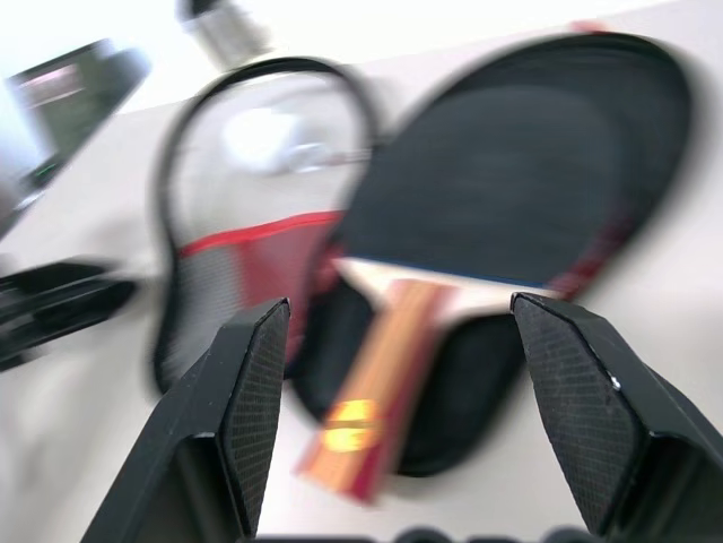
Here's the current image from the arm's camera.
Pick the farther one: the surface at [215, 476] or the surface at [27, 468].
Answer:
surface at [27, 468]
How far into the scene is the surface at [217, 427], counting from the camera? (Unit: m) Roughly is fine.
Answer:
0.06
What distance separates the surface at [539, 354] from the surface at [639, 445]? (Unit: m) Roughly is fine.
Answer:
0.03
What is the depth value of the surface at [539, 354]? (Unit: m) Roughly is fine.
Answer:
0.09
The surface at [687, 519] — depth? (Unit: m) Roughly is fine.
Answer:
0.06
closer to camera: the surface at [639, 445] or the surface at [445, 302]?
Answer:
surface at [639, 445]
